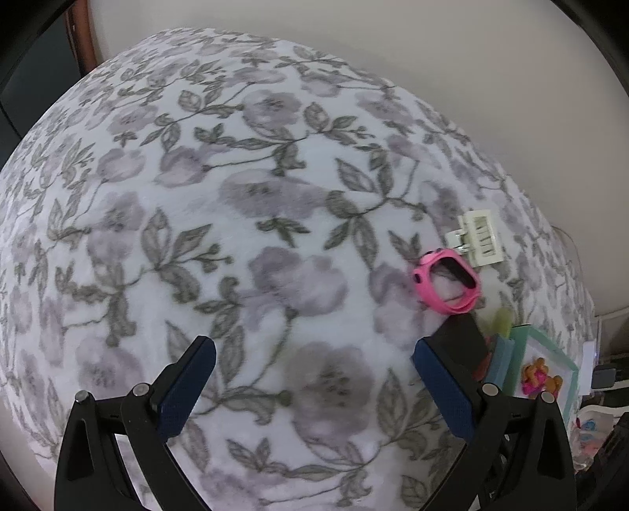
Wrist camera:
Q: As seen in the photo, which lies farther from the camera: the point at (113, 356) or the point at (480, 151)?
(a) the point at (113, 356) (b) the point at (480, 151)
A: (b)
Q: As seen in the photo, which lies farther from the camera: the point at (215, 423) or the point at (348, 260)?
(a) the point at (215, 423) (b) the point at (348, 260)
A: (b)
Q: As seen in the photo, which lies farther from the camera: the point at (420, 361) or the point at (324, 414)?
(a) the point at (324, 414) (b) the point at (420, 361)
A: (a)
Q: Is the point at (150, 149) more than 30 cm from where the picture was taken?
(a) Yes (b) No
A: (b)
Q: I want to know how far the point at (324, 414) is from the point at (420, 361).
(a) 5.2 cm (b) 7.7 cm (c) 11.3 cm (d) 3.6 cm
A: (b)
Q: Between the point at (150, 149) and the point at (348, 260), how far is it?
(a) 20.9 cm (b) 11.5 cm
A: (a)
Q: If you measured straight from the point at (113, 356) to the point at (215, 423) with a ruler, what would you get?
(a) 13.0 cm (b) 8.8 cm
A: (b)
